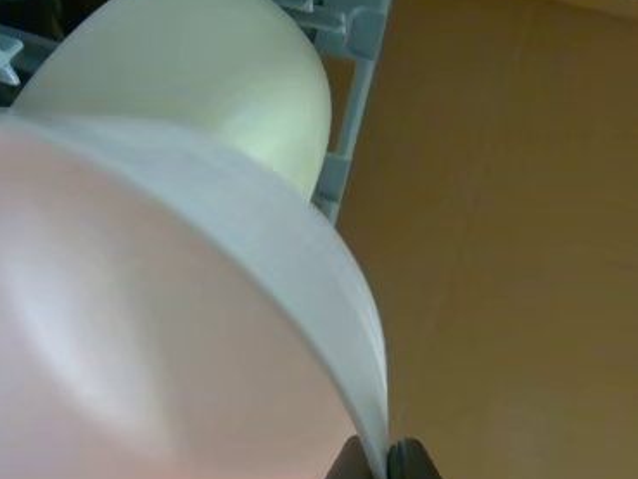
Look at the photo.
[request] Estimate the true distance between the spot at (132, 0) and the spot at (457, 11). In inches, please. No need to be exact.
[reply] around 15 in
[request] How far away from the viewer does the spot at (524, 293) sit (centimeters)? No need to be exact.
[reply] around 48 cm
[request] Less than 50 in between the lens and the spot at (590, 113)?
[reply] yes
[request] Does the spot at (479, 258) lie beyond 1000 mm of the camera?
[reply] no
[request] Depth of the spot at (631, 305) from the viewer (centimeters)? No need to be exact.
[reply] around 46 cm
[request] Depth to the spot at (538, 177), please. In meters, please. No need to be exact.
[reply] around 0.47 m
